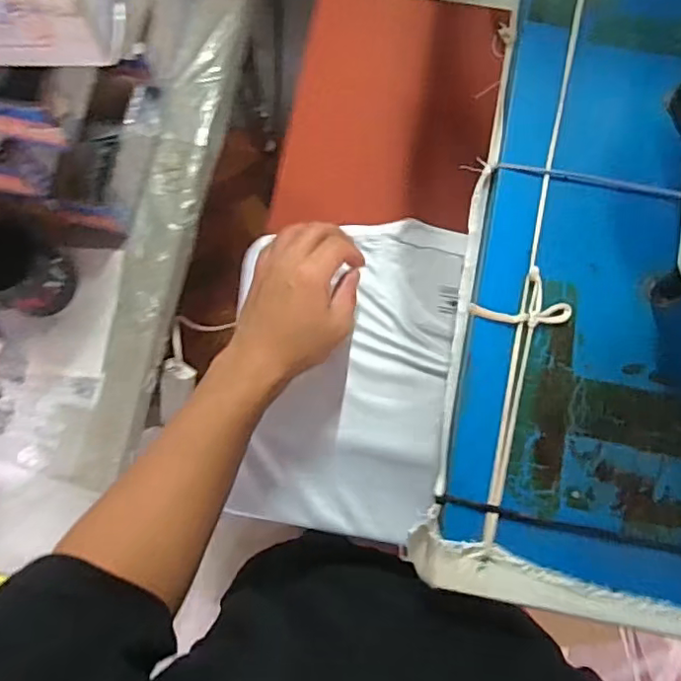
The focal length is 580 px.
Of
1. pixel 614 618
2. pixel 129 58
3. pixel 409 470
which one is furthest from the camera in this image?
pixel 129 58

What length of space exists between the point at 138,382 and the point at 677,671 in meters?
1.32

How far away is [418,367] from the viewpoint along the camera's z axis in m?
0.52

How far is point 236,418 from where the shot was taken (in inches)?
15.88

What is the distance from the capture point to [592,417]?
39.3 centimetres

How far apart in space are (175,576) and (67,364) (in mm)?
363

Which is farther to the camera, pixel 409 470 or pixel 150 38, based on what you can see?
pixel 150 38

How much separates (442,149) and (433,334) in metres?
0.18

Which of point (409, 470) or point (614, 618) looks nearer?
point (614, 618)

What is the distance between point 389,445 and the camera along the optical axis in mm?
514

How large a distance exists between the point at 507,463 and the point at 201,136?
541mm

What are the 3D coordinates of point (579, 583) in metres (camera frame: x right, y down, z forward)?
(0.154, 0.156, 0.371)

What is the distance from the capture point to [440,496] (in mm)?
385

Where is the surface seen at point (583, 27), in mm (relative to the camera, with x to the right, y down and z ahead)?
(191, -246, 454)

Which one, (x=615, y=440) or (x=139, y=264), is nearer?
(x=615, y=440)

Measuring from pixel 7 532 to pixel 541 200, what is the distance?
24.14 inches

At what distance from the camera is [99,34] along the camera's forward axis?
1.412 ft

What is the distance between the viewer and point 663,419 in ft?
1.29

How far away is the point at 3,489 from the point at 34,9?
479 millimetres

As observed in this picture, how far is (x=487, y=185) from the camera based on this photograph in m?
0.44

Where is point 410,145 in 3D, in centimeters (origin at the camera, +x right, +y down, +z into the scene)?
(6.9, -19.2, 57.0)

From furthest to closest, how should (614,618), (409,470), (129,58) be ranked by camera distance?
1. (129,58)
2. (409,470)
3. (614,618)

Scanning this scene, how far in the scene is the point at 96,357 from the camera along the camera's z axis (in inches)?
25.74
